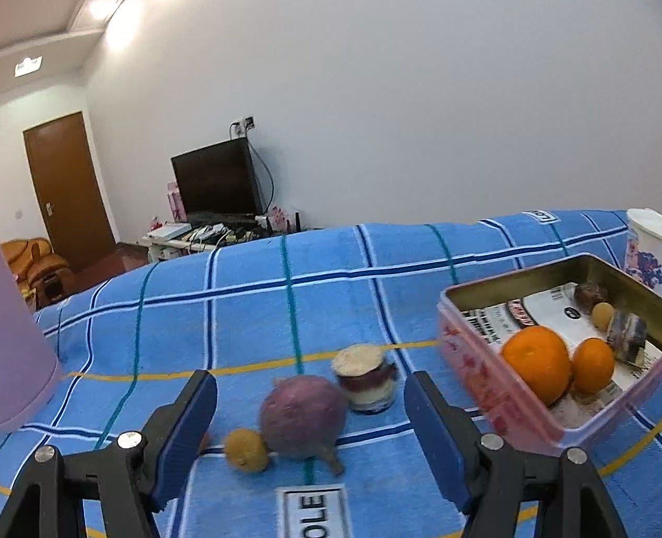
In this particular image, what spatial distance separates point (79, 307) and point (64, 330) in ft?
0.128

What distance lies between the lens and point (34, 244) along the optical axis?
244.6 cm

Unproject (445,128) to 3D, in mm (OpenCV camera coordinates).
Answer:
(454, -555, 1119)

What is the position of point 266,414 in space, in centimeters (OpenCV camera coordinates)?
(-3.4, 7.7, 15.7)

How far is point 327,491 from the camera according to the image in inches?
5.69

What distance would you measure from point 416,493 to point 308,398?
8.0cm

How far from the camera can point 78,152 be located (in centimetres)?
308.1

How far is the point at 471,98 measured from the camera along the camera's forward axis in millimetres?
1004

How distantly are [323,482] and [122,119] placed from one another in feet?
11.743

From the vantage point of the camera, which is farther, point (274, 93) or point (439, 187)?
point (274, 93)

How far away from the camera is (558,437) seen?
0.351ft

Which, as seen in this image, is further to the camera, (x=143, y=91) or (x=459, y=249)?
(x=143, y=91)

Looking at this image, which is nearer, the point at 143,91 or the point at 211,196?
the point at 211,196

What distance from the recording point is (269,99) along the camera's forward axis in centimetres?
152.2

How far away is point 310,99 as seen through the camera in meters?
1.395

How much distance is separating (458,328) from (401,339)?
0.064 meters

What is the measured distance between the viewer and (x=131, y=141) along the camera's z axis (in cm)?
254.8

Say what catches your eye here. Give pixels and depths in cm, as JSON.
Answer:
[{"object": "small yellow fruit", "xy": [247, 450], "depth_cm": 15.4}, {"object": "blue plaid cloth", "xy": [358, 297], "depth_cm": 29.0}, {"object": "purple round fruit", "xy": [303, 417], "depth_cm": 15.1}]
